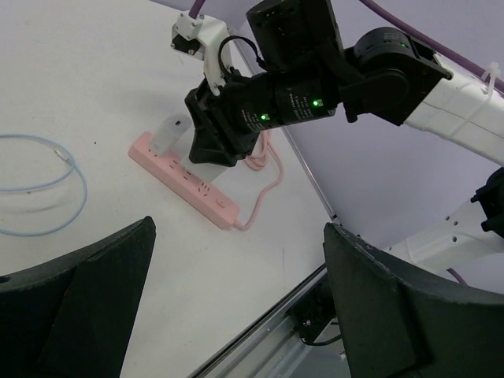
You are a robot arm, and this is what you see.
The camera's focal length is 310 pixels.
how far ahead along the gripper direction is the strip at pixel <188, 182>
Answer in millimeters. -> around 240 mm
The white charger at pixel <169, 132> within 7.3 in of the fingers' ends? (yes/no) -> no
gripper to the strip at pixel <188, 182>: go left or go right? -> left
